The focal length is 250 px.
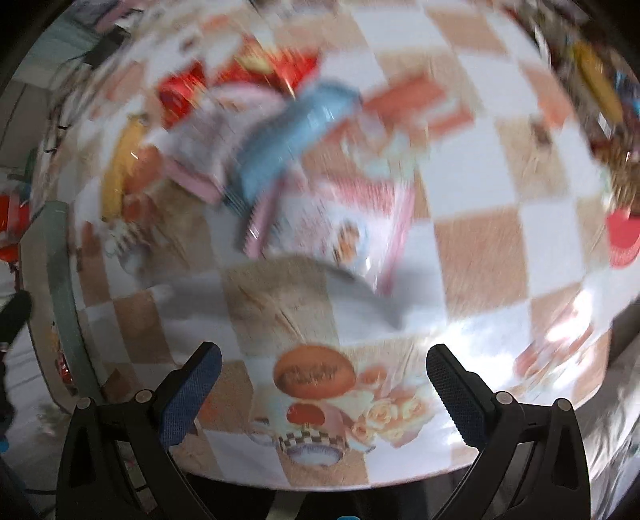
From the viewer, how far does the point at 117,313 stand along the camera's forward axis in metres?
0.184

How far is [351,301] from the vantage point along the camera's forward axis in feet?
0.502

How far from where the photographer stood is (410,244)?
14.4 cm

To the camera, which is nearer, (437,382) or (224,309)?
(437,382)

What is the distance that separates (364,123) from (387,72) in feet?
0.171

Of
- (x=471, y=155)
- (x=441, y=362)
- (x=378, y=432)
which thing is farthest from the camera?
(x=378, y=432)

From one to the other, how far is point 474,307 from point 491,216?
0.205ft

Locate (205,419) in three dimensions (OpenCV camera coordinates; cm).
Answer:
(-11.0, 13.7, 18.2)

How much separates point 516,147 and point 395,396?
20.8 centimetres

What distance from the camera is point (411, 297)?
0.148 m

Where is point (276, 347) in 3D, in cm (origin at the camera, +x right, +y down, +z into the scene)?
(-3.2, 5.1, 16.3)

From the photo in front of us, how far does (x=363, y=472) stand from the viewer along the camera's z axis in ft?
0.560

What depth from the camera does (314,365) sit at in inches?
6.36

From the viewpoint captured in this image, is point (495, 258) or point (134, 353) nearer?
point (495, 258)

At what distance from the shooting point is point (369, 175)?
140 mm

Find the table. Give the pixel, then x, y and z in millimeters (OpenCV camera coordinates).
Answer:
(480, 191), at (105, -54, 133)

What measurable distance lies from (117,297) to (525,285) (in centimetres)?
35.5

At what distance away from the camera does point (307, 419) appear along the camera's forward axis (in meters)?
0.168
